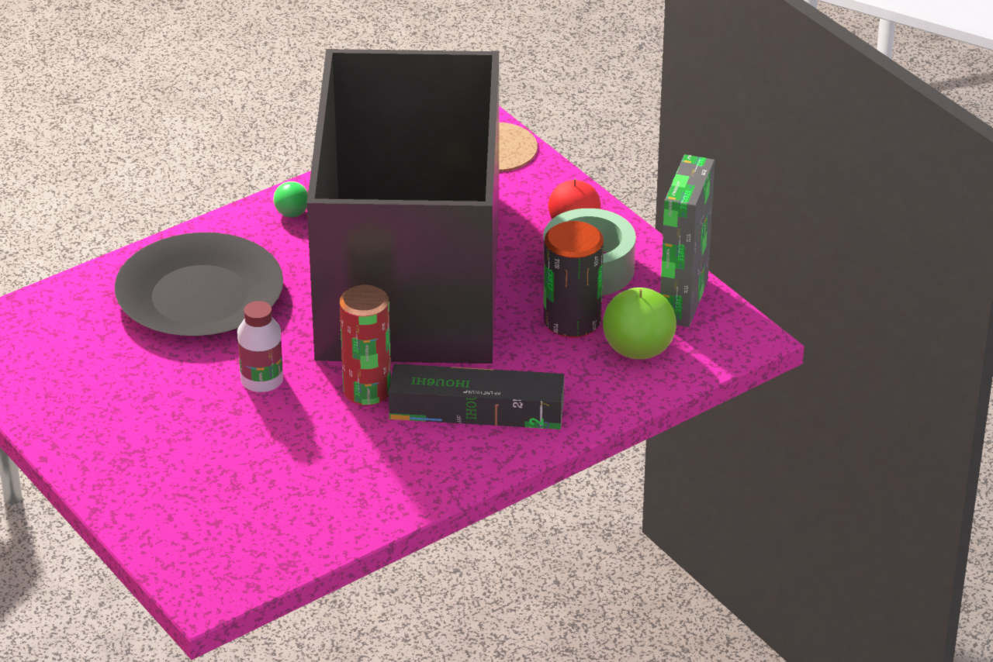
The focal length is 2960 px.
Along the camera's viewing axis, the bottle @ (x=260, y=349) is 3.2 m out.
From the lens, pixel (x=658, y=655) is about 4.2 m away.
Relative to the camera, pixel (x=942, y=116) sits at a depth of 3.5 m.
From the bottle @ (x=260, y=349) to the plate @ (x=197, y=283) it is 0.2 m.
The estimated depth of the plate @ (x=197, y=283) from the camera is 3.4 m.
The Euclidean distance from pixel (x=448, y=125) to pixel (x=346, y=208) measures 0.3 m.
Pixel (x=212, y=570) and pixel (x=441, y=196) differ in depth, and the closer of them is pixel (x=212, y=570).
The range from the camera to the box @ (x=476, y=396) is 3.2 m.
